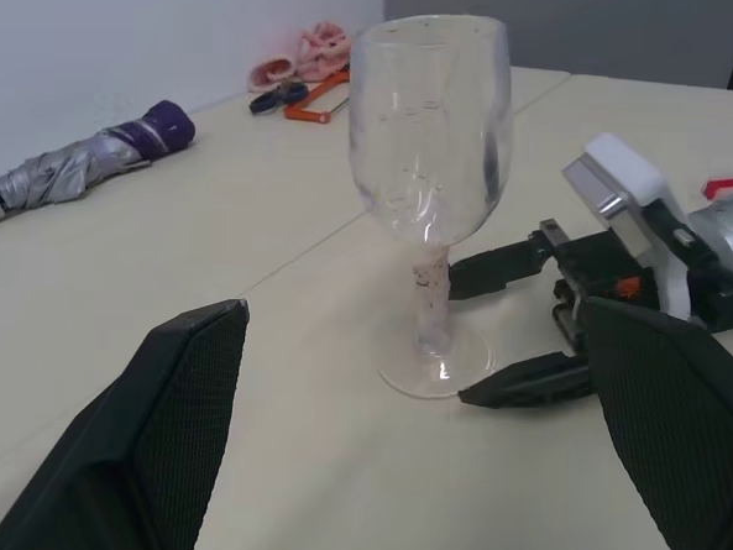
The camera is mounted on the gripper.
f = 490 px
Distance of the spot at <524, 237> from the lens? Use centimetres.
The spot at <524, 237> sits about 36.2 cm away.
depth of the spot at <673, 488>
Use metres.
Maybe 0.072 m.
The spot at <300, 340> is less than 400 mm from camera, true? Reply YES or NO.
YES
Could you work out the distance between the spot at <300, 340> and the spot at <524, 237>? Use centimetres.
It comes to 18.2 cm.
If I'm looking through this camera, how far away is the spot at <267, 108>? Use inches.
I'd say 26.0 in.
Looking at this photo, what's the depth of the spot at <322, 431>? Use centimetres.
It's roughly 24.9 cm from the lens.
